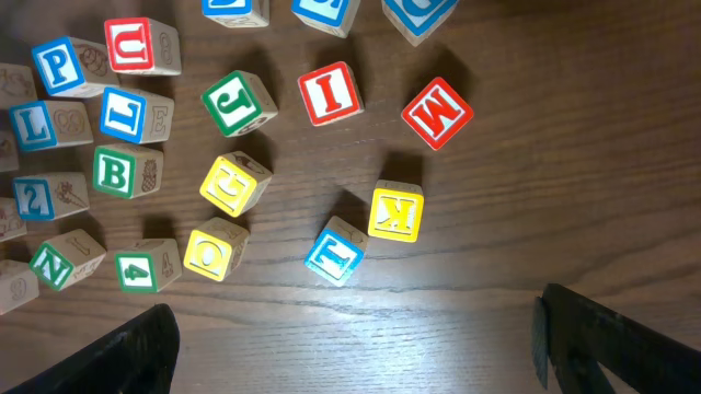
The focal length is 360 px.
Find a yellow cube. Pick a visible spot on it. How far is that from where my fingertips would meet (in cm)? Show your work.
Where the fingertips would meet: at (346, 325), depth ≈ 9.5 cm
Yellow cube: at (398, 197), depth ≈ 21.2 cm
Forward = object depth - fingertip depth = 21.2 - 9.5 = 11.7 cm
Right of the fingertips ≈ 3.1 cm
Down from the fingertips ≈ -3.3 cm
Straight-line distance = √(forward² + right² + down²) = √(11.7² + 3.1² + (-3.3)²) = 12.5 cm
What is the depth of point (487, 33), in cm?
21.3
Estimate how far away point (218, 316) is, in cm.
28.4
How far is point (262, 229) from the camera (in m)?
0.262
